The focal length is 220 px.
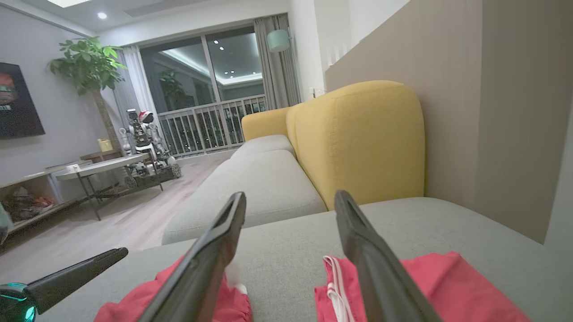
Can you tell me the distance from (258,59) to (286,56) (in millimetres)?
446

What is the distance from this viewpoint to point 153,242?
138.3 cm

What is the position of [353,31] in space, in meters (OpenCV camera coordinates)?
(0.515, -1.134, 1.678)

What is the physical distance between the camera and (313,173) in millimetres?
973

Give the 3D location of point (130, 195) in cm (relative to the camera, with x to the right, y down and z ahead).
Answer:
(-185.0, 20.1, 258.5)

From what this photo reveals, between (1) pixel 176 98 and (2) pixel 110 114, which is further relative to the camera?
(1) pixel 176 98

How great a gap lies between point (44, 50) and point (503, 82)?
407.3cm

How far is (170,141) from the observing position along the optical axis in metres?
4.098

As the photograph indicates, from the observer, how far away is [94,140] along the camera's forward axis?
2.979m

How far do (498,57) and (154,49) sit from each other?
468.1cm

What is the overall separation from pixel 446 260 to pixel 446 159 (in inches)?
17.64

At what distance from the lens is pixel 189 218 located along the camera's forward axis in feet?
2.495

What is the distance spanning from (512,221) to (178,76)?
15.035 feet

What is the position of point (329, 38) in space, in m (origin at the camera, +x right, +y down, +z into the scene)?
(0.342, -1.133, 1.769)

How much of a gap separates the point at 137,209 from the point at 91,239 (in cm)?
48.9

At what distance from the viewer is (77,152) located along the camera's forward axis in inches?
106.25

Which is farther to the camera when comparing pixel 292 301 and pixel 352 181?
pixel 352 181

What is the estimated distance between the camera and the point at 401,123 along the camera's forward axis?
0.646 metres

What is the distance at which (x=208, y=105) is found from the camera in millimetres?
3917

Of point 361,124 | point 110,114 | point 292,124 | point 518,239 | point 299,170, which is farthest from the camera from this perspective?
point 110,114

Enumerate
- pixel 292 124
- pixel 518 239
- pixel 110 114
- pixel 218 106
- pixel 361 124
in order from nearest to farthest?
pixel 518 239 < pixel 361 124 < pixel 292 124 < pixel 110 114 < pixel 218 106

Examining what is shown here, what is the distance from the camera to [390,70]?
84.4 cm

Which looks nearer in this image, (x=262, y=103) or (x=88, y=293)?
(x=88, y=293)
